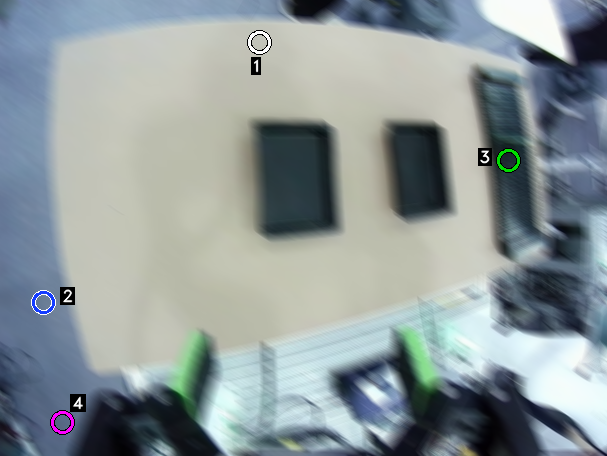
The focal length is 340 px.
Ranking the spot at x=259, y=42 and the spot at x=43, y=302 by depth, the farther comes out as the spot at x=43, y=302.
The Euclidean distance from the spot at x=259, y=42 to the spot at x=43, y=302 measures 1375 millimetres.
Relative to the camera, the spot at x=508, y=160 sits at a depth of 747 millimetres.
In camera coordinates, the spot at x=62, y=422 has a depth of 1174 millimetres.
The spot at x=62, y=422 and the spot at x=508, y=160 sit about 2090 millimetres from each other.
